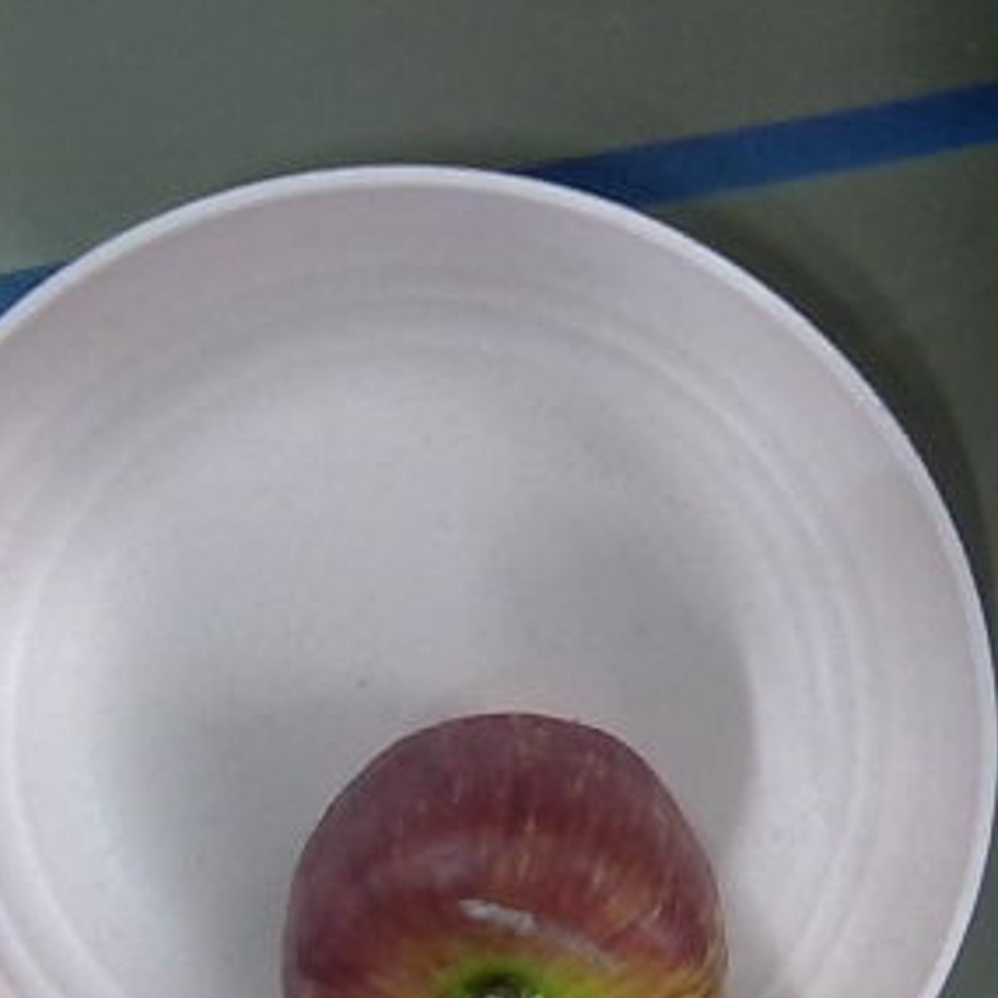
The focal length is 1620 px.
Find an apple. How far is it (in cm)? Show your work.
Pixel: (502, 940)
Endpoints: (285, 961), (723, 961)
Size in the image = 723 − 285 = 438 px
Actual size ≈ 6.5 cm
Depth = focal length × actual size / size in the image = 1620 × 6.5 / 438 = 24.0 cm
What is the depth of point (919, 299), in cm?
28.6
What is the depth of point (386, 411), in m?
0.282
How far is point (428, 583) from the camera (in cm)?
28.9
